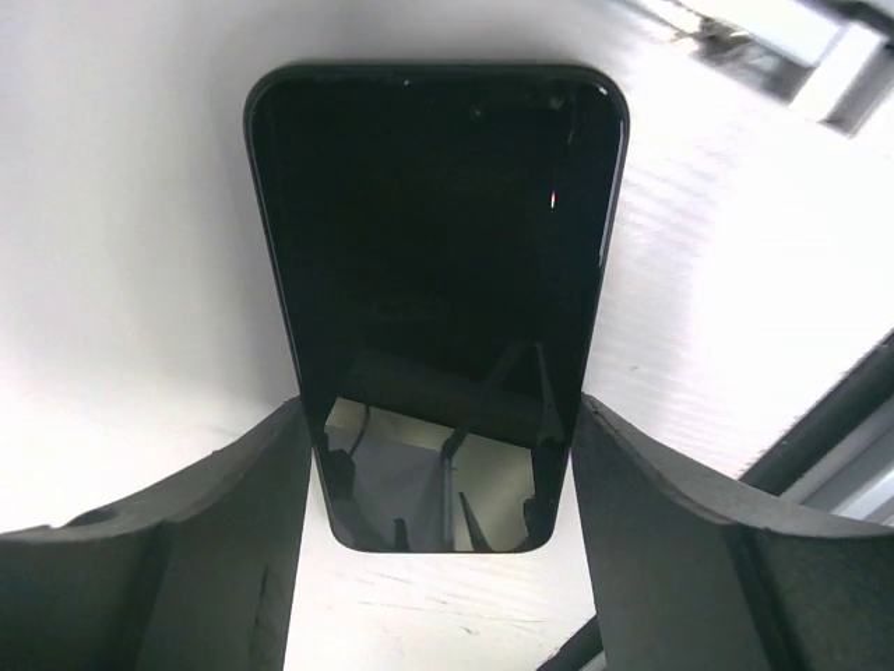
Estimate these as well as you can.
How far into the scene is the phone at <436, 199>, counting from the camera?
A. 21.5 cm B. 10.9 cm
B
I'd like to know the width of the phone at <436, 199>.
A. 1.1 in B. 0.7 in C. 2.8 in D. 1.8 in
C
